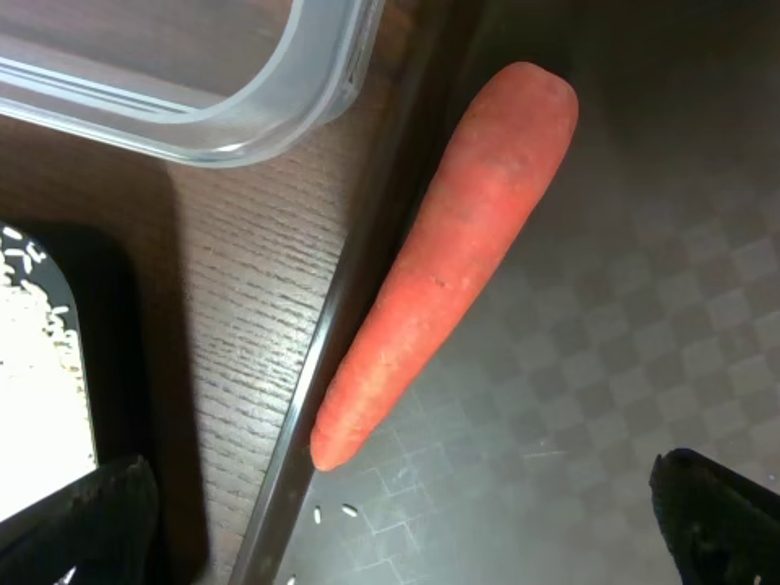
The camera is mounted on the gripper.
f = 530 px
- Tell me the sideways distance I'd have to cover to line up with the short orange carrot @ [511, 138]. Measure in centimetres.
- Approximately 2.8 centimetres right.
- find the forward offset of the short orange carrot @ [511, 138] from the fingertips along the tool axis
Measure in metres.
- Roughly 0.068 metres ahead of the tips.
